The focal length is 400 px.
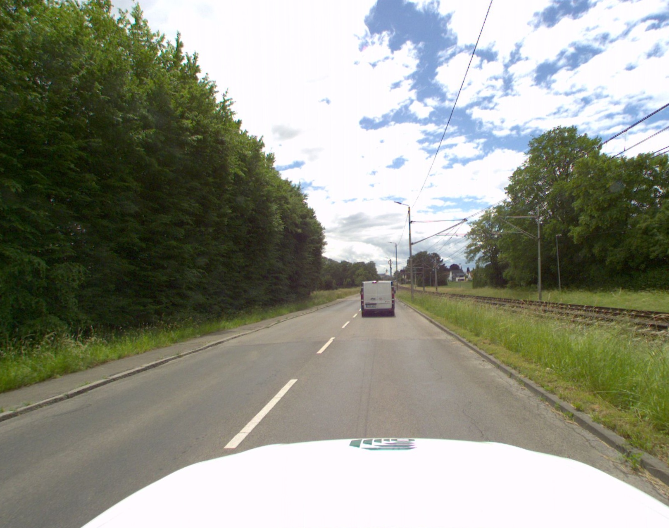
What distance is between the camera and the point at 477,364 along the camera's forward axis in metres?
7.52

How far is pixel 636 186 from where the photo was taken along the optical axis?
32.9 meters

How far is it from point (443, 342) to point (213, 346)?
6619mm

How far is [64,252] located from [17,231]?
1796mm

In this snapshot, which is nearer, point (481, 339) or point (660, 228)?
point (481, 339)

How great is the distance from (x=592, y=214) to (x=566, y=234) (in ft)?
18.9

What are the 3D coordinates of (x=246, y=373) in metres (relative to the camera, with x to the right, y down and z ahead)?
(-1.59, 2.04, 7.63)

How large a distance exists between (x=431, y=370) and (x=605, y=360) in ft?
9.65

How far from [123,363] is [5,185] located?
230 inches

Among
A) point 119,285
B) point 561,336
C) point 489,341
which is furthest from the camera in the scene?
point 119,285

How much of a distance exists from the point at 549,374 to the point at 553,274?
1845 inches

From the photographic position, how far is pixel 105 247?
14.3 metres

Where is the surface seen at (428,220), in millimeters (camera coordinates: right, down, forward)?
(8479, -3748, 34915)

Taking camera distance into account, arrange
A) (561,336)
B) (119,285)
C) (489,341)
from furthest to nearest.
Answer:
(119,285), (489,341), (561,336)

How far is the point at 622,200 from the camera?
107ft

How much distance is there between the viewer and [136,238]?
15384 millimetres

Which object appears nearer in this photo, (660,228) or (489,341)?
(489,341)

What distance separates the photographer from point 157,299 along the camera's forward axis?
738 inches

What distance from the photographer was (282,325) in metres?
18.4

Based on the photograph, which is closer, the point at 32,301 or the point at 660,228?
the point at 32,301

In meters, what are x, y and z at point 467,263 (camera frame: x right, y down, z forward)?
(26.45, -0.15, 76.65)

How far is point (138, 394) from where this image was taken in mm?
6610

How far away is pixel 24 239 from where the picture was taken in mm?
12530
